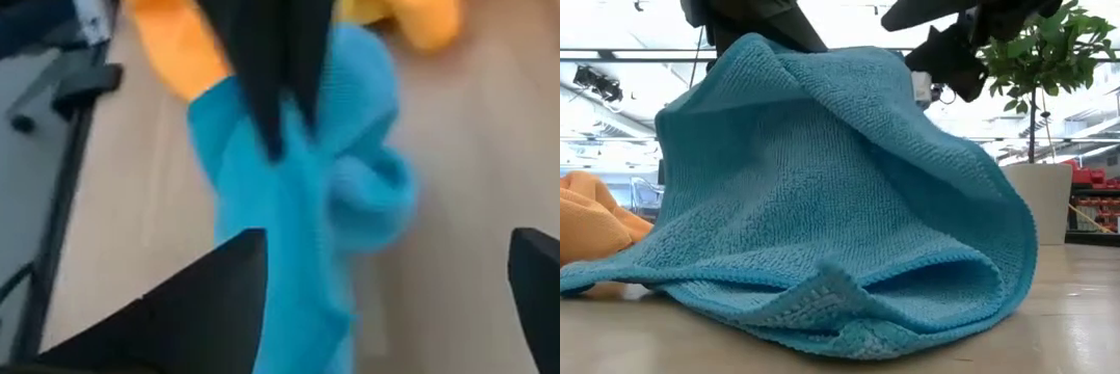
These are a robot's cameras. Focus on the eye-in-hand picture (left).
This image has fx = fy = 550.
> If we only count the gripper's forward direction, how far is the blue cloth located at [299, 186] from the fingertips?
roughly 5.8 centimetres
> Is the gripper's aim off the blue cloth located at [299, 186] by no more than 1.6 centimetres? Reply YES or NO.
NO
